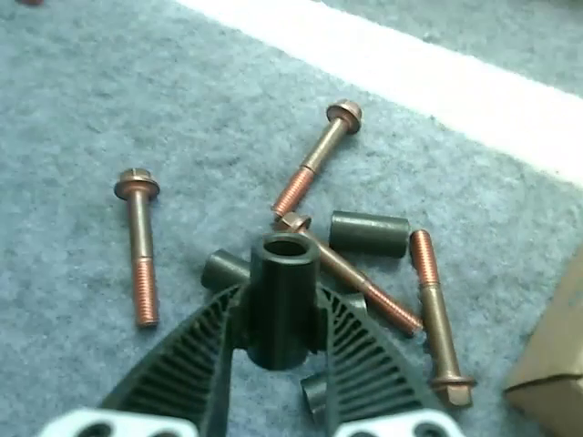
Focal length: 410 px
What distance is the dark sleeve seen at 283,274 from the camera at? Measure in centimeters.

10.9 centimeters.

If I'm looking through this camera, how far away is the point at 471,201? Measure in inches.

8.1 inches.

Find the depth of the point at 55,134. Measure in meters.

0.227 meters.

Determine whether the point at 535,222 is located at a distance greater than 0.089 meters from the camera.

Yes.

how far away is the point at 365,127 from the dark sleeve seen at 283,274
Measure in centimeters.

14.2 centimeters.

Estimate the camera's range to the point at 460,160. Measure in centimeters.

21.7 centimeters.

